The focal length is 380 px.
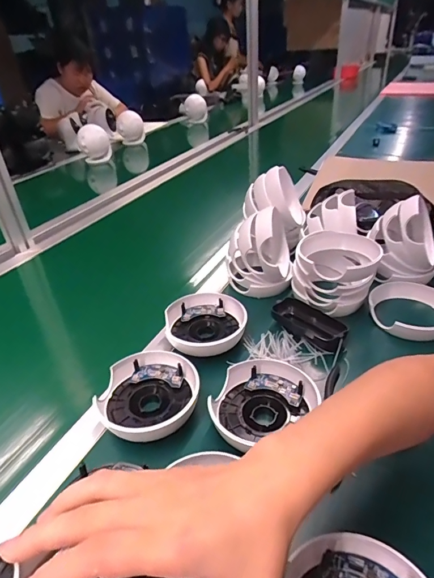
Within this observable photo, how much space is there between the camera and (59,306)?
3.222 feet

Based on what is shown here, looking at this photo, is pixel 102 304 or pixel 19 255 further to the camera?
pixel 102 304

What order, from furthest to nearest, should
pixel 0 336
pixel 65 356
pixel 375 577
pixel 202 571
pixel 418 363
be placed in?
1. pixel 65 356
2. pixel 0 336
3. pixel 418 363
4. pixel 375 577
5. pixel 202 571

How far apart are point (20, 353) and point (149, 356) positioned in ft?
2.157

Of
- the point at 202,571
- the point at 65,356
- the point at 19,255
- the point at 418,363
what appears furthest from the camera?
the point at 65,356

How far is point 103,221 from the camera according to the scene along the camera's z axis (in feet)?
3.419

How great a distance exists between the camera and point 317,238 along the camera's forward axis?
23.73 inches

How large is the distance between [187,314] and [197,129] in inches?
72.38

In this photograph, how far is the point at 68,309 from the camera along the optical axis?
99.9 cm

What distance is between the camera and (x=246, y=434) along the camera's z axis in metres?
0.398

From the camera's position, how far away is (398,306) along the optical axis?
607 mm

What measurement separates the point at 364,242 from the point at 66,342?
80.7cm

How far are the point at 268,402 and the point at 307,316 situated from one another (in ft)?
0.579

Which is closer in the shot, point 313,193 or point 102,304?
point 102,304

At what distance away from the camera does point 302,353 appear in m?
0.514

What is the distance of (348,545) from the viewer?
29.3cm

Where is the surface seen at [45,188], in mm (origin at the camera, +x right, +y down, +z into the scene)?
(-665, -392, 1463)

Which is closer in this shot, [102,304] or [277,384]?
[277,384]

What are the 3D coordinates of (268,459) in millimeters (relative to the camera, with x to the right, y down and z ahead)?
(30, 100, 220)

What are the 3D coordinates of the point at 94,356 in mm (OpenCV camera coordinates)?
(-350, 194, 1081)

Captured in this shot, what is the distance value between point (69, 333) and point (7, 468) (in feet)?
2.123

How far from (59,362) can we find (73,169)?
1.044 meters

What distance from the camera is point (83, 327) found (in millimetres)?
1042
